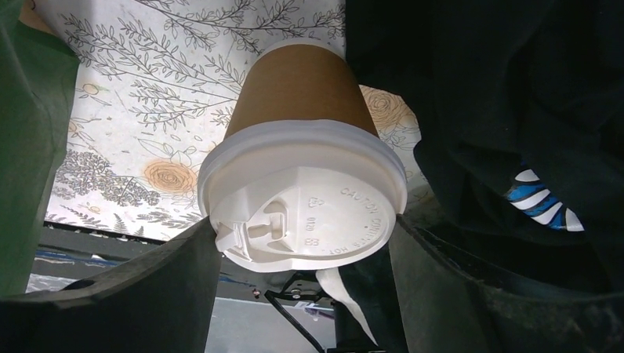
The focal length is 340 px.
What's the depth to the lid @ (305, 198)? Report lengths in centimeters. Leave out the unit. Answer: 12
What's the depth to the lidded cup @ (302, 89)? Report lengths in centimeters. Leave out the unit. Answer: 14
What's the depth to the point at (285, 285)? Report lengths in centimeters. Leave out the unit. Answer: 43
What's the depth to the point at (127, 287)? Report lengths in centimeters. Leave out the unit. Answer: 7
